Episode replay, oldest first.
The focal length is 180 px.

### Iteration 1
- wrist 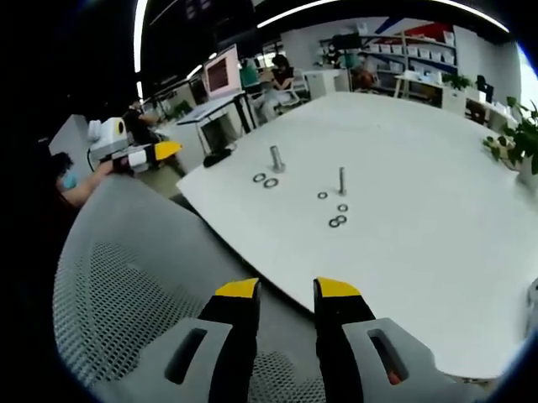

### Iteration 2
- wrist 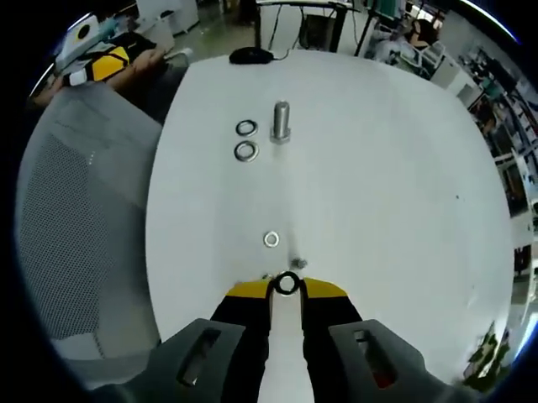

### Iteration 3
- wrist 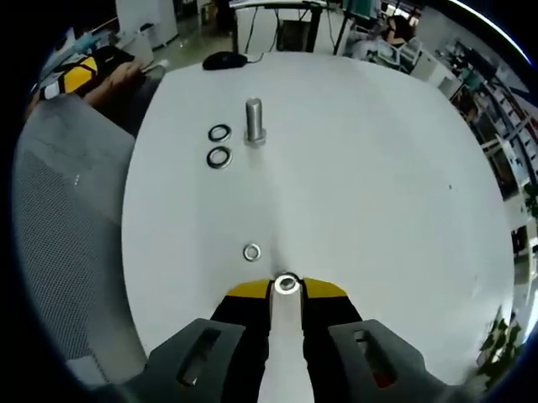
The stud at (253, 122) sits 203mm from the camera.
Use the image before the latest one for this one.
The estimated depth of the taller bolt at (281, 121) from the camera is 223mm.
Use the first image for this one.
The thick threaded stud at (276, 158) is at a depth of 432mm.
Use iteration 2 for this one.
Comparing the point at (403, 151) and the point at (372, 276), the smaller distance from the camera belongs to the point at (372, 276).
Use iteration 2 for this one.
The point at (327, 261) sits 207mm from the camera.
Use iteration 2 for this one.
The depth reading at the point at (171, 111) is 287mm.
